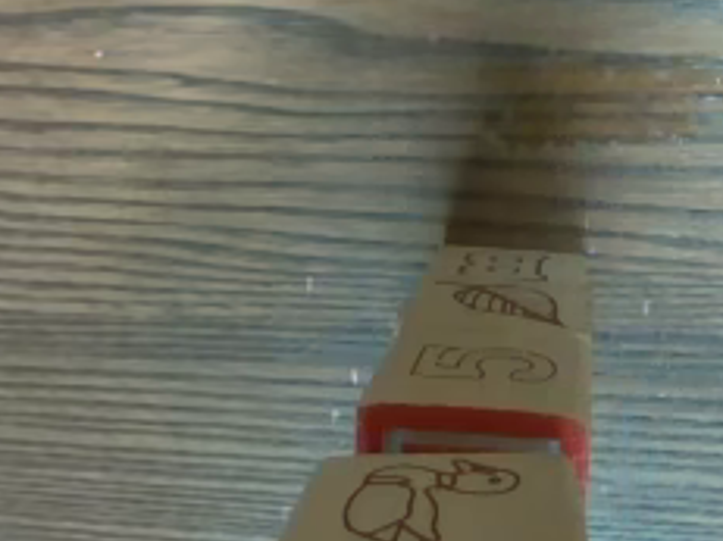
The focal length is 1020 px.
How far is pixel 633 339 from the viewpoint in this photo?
0.684ft

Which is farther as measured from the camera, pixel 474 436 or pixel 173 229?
pixel 173 229

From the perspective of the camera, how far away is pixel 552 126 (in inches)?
7.93

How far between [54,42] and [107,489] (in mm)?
103

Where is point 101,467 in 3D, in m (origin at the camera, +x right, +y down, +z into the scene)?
(-0.060, 0.046, 0.244)

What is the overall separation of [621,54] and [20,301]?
0.14 m

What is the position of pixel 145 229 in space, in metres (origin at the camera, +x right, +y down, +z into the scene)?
(-0.046, -0.009, 0.227)

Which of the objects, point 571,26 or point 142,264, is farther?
point 142,264

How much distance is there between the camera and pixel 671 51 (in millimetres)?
193

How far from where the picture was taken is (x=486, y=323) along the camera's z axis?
0.15 m

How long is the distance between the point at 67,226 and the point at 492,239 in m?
0.09

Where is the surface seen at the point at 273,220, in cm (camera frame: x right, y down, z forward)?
(-1.8, -1.1, 22.0)

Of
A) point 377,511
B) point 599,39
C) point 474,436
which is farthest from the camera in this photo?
point 599,39

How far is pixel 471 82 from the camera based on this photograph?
0.666 ft

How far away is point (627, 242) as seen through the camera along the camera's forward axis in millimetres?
204

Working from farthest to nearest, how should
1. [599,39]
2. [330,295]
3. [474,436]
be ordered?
[330,295] → [599,39] → [474,436]

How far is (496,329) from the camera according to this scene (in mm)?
150

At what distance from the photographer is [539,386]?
13.1cm

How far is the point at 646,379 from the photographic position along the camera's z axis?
21.0cm

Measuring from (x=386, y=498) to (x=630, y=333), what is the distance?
0.394 feet

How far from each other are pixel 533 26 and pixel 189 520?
0.14m

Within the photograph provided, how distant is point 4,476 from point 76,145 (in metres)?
0.08

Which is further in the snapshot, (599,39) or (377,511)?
(599,39)
